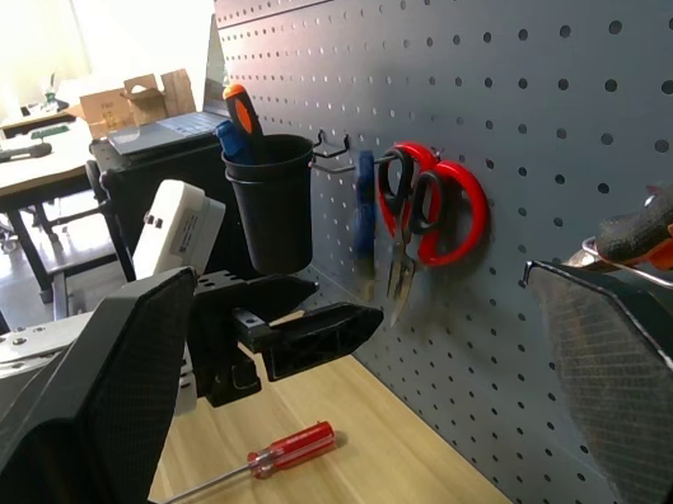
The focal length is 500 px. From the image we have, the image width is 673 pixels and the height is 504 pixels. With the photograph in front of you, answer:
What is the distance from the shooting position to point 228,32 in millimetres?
608

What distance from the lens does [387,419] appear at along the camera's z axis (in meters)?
0.496

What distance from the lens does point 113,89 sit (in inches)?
52.43

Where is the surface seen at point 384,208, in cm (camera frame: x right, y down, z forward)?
(3.5, -3.2, 36.7)

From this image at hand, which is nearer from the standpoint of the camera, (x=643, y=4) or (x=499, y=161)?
(x=643, y=4)

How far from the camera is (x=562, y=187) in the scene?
259 mm

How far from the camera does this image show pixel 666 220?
0.551 ft

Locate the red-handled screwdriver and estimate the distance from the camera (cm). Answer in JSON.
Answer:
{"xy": [289, 449], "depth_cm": 46.2}

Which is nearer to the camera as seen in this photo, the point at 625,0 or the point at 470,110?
the point at 625,0

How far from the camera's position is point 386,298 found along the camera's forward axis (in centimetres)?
47.1

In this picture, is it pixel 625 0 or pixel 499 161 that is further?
pixel 499 161

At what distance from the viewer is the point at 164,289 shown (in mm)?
90

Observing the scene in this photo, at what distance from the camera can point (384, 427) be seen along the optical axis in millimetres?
488

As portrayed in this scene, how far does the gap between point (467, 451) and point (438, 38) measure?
32.9cm

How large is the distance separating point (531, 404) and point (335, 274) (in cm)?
26.4

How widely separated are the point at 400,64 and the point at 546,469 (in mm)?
291

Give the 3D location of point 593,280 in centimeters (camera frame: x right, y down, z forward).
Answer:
(4.4, 0.5, 8.9)

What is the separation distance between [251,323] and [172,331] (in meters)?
0.156
